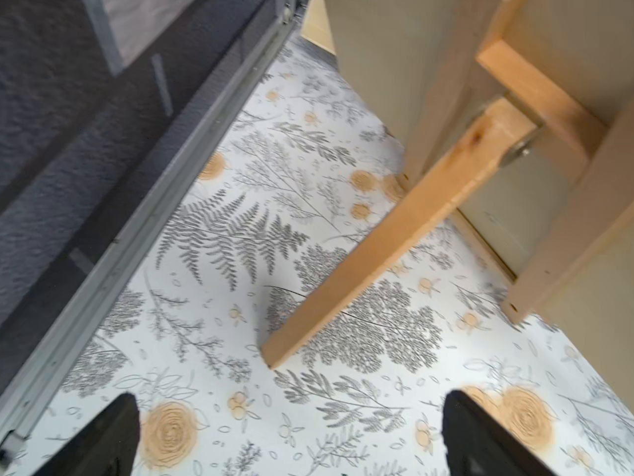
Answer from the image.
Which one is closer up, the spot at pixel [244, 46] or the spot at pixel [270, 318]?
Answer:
spot at pixel [270, 318]
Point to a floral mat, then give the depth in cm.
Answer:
[219, 239], 31.9 cm
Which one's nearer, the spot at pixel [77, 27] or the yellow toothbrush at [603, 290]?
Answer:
Not in frame
